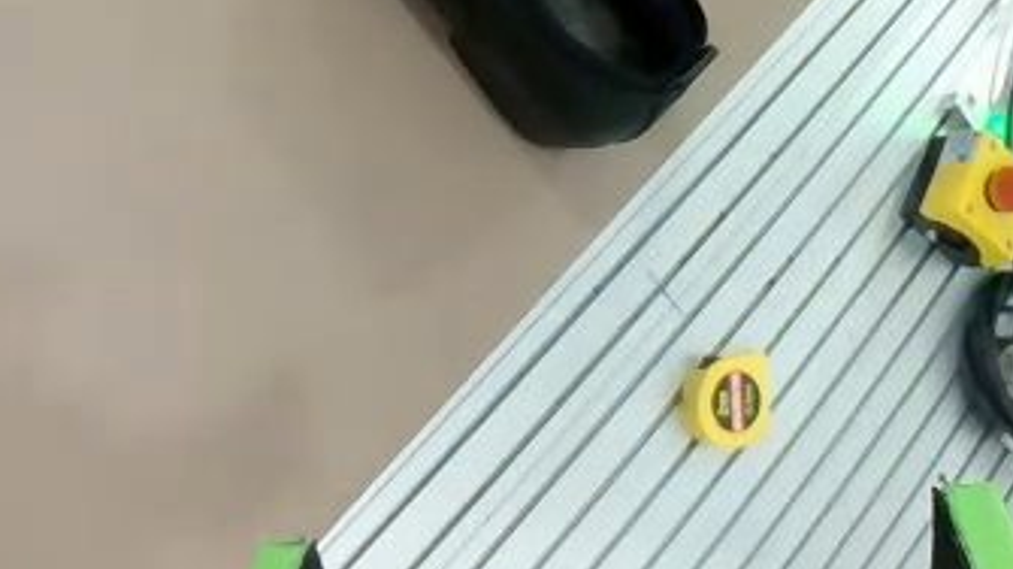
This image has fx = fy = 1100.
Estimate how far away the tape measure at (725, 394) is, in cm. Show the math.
Physical size ≈ 6.0 cm
Edge pixels: (725, 355), (725, 449)
Apparent size = 449 − 355 = 94 px
Depth = focal length × physical size / apparent size = 1100 × 6.0 / 94 = 70.2 cm
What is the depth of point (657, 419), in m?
0.689
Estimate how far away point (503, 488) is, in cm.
63.0
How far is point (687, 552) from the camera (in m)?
0.697
